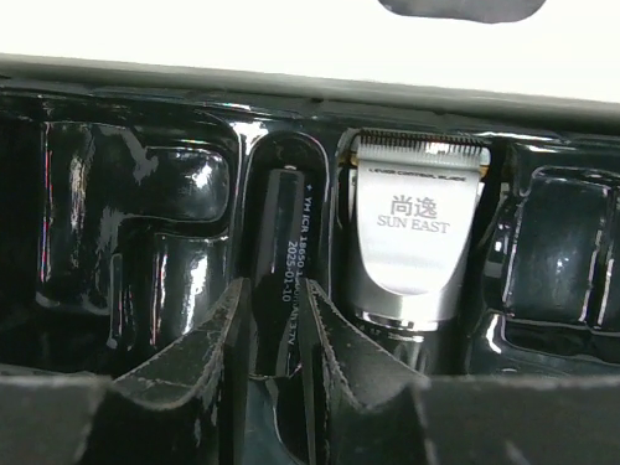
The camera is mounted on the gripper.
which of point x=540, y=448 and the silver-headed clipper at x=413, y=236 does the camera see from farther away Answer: The silver-headed clipper at x=413, y=236
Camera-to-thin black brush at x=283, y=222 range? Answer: 5.9 inches
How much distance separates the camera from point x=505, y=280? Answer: 6.0 inches
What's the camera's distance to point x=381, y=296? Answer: 6.0 inches
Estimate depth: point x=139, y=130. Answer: 7.2 inches
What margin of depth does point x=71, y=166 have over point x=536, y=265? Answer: 1.5 inches
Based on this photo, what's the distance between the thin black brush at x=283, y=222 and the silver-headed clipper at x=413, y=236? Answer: 1.6 inches
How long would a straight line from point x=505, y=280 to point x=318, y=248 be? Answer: 2.3 inches
